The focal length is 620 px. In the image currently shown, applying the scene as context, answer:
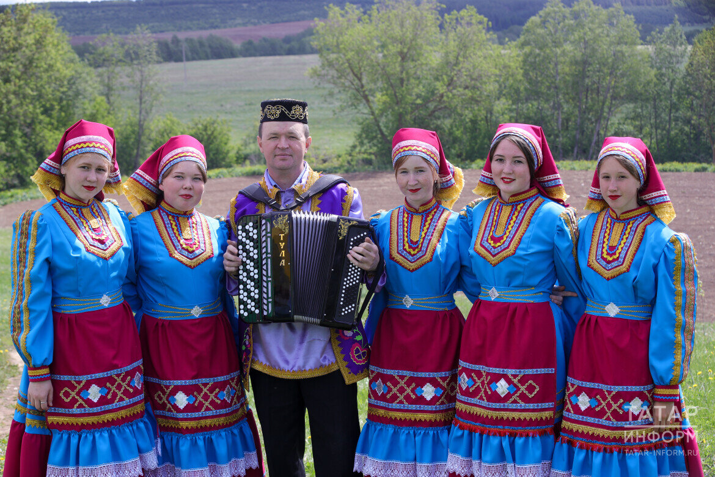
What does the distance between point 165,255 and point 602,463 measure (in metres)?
2.73

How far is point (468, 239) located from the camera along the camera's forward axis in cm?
380

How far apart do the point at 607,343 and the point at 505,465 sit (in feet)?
2.89

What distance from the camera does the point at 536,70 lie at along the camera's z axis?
4366cm

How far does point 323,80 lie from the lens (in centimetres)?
3759

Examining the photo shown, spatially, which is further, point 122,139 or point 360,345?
point 122,139

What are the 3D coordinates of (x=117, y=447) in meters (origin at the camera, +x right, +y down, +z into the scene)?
(-1.35, 1.17, 3.46)

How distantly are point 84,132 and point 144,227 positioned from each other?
2.11 ft

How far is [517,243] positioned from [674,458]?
1.44 meters

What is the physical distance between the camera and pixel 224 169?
33.4 meters

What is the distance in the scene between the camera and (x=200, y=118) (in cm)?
4391

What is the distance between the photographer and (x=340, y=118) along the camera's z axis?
2283 inches

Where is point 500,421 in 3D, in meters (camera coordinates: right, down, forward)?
(0.81, 1.03, 3.47)

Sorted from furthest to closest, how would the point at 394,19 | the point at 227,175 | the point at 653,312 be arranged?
the point at 394,19, the point at 227,175, the point at 653,312

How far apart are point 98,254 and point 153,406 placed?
3.26 ft

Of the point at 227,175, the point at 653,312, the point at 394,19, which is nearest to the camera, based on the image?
the point at 653,312

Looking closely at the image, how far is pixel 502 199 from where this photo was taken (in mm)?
3744

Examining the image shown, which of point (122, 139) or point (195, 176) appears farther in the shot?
point (122, 139)

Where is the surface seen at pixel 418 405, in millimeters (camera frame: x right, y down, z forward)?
(362, 996, 3674)

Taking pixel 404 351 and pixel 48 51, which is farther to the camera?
pixel 48 51

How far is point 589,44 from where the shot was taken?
4041 cm

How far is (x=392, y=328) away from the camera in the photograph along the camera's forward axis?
3.76 meters

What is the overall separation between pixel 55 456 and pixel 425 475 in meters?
2.08
